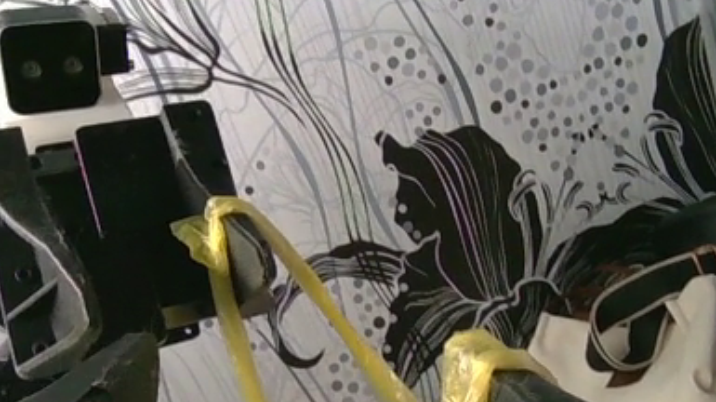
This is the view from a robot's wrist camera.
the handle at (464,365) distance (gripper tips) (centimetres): 4
